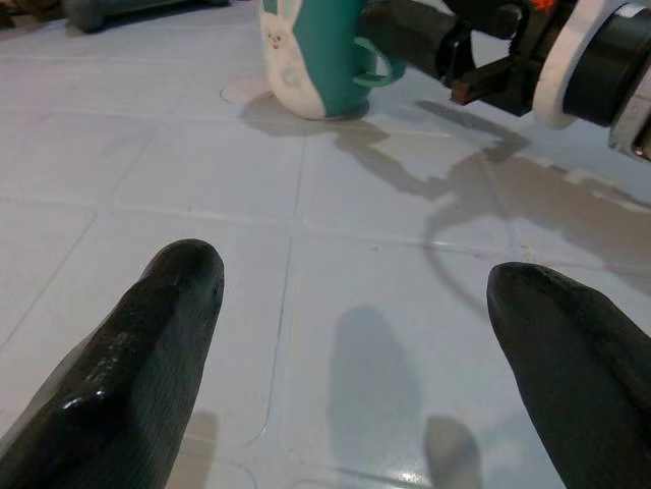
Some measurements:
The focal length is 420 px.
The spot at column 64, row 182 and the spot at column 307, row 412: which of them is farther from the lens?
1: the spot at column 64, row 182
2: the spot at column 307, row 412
1
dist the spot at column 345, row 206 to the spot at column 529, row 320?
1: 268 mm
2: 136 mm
2
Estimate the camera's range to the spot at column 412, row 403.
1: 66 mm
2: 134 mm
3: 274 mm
2
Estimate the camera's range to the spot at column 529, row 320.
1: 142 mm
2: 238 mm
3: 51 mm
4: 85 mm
4
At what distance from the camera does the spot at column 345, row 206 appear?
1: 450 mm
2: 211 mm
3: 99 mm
2
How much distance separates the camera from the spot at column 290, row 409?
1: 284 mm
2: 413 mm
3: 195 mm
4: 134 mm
4
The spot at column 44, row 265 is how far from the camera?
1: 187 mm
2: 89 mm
1
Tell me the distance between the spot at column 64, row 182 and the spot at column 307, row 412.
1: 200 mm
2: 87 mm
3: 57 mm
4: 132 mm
1
